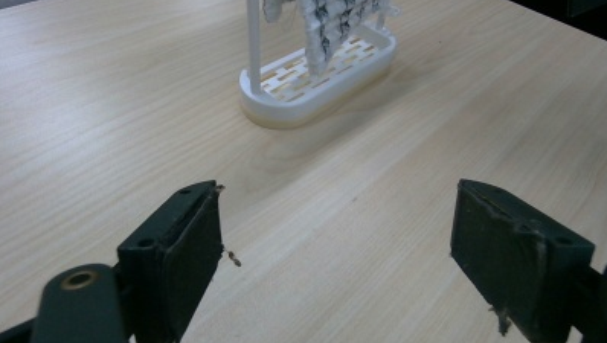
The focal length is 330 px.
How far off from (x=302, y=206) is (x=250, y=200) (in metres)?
0.04

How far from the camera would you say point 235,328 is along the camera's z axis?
174mm

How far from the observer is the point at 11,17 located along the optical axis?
343 millimetres

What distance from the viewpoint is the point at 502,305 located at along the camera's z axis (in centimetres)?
7.4

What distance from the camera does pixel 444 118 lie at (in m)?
0.29

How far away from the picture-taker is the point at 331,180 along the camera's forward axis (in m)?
0.24

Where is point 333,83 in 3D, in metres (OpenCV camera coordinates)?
(0.024, -0.072, 0.272)

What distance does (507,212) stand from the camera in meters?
0.07

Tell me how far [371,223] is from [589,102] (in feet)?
0.93

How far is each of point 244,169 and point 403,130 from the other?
0.14m

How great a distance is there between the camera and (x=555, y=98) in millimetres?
324

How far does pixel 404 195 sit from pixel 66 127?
260 millimetres

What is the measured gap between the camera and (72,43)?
0.32 m

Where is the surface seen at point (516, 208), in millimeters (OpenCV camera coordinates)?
(50, 9, 76)

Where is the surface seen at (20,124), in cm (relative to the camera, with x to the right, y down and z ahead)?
(-21.4, -3.6, 25.4)

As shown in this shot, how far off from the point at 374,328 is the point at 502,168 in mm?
169

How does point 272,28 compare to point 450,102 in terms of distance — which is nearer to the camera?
point 450,102

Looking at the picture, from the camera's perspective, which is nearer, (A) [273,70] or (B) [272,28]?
(A) [273,70]

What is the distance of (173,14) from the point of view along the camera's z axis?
36.9cm

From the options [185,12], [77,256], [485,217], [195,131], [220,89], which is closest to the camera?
[485,217]

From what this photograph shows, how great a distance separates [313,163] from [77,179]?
163mm

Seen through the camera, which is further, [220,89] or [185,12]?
[185,12]

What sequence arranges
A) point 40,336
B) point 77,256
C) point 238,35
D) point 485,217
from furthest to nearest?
1. point 238,35
2. point 77,256
3. point 485,217
4. point 40,336
